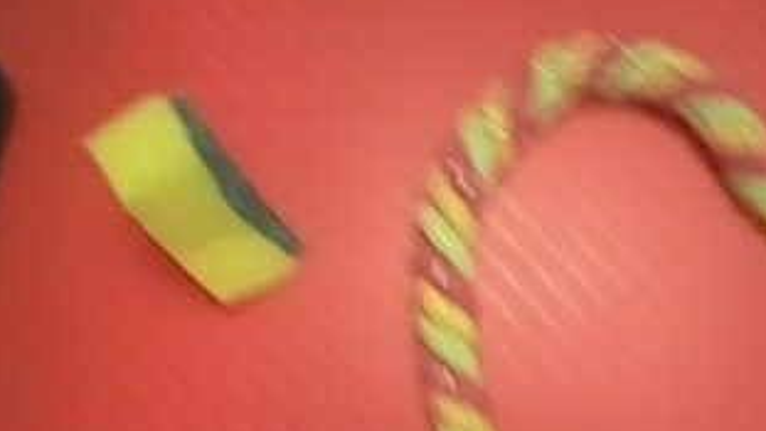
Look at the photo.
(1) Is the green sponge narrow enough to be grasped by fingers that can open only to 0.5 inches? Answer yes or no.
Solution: No
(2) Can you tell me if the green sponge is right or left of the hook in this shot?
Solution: Left
